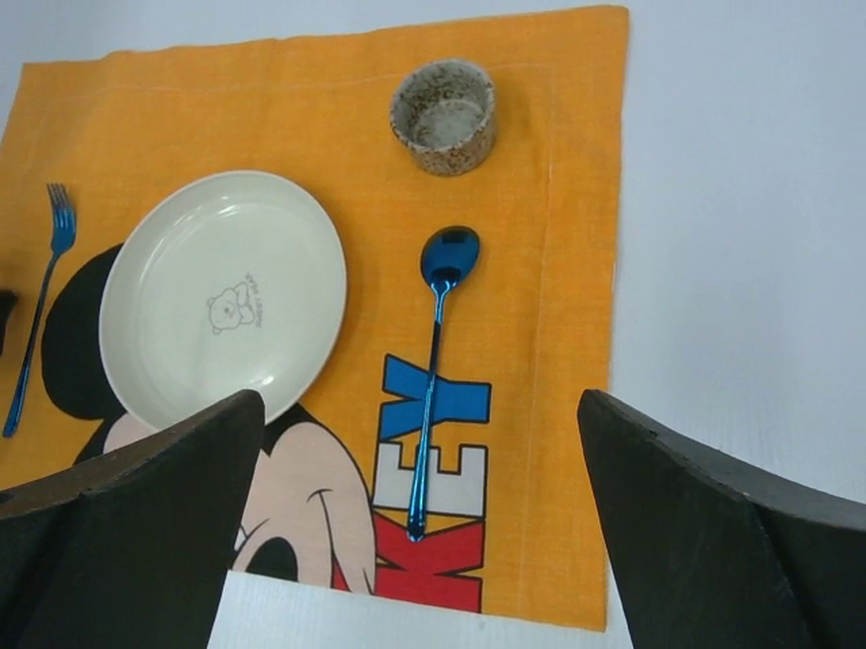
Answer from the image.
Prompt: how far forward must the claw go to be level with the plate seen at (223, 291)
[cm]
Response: That'd be 19.8cm.

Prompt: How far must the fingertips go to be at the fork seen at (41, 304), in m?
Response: Close to 0.443m.

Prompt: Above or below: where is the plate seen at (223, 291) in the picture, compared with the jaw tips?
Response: In the picture, the plate seen at (223, 291) is above the jaw tips.

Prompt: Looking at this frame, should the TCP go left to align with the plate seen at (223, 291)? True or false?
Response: true

